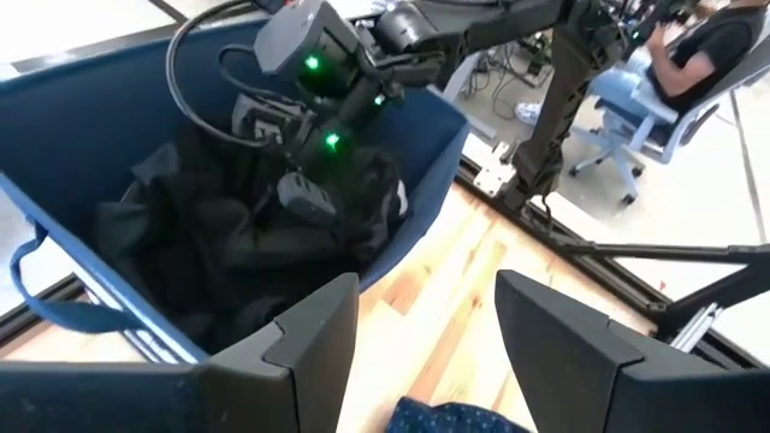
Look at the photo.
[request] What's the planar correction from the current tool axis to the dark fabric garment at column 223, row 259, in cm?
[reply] In the tool frame, pointing the fingers straight at the dark fabric garment at column 223, row 259 calls for a shift of 16 cm left and 10 cm down.
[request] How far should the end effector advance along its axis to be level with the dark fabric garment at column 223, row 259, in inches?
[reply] Only counting the approach direction, the dark fabric garment at column 223, row 259 is forward of the fingertip plane by 9 in.
